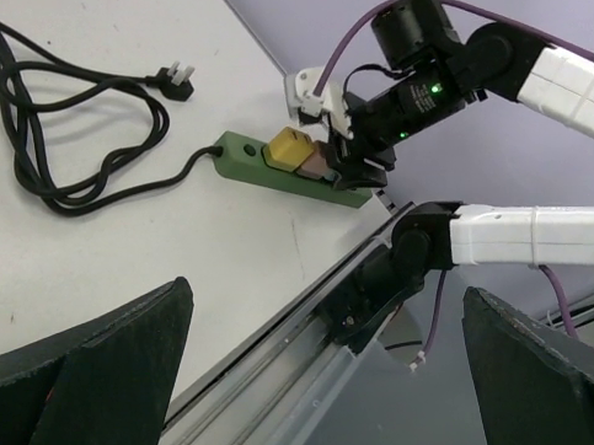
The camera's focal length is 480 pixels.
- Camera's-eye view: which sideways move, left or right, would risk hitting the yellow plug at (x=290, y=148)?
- Left
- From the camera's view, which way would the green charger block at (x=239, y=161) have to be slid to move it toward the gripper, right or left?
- Right
